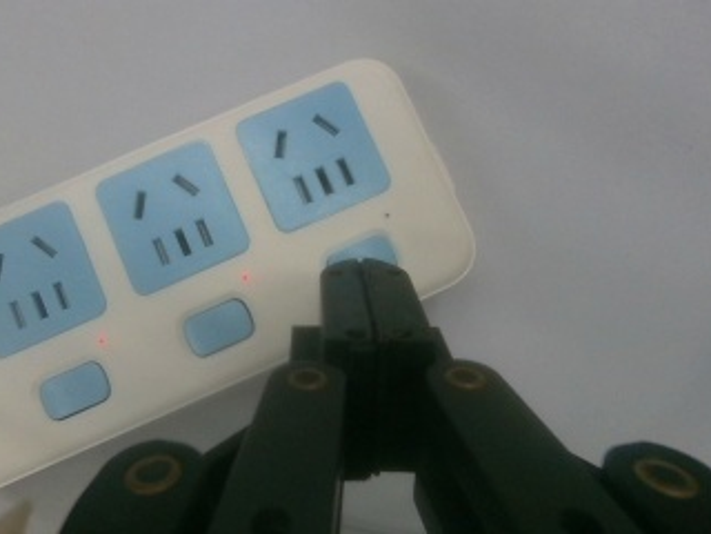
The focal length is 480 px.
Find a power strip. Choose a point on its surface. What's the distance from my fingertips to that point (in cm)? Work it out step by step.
Where the fingertips would meet: pixel (355, 294), depth ≈ 11.2 cm
Power strip: pixel (76, 314), depth ≈ 12.8 cm
Forward = object depth - fingertip depth = 12.8 - 11.2 = 1.6 cm
Right of the fingertips ≈ -7.3 cm
Down from the fingertips ≈ 0.6 cm
Total distance = √(forward² + right² + down²) = √(1.6² + (-7.3)² + 0.6²) = 7.5 cm
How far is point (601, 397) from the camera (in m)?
0.158
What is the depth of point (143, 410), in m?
0.128
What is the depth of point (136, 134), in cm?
16.3
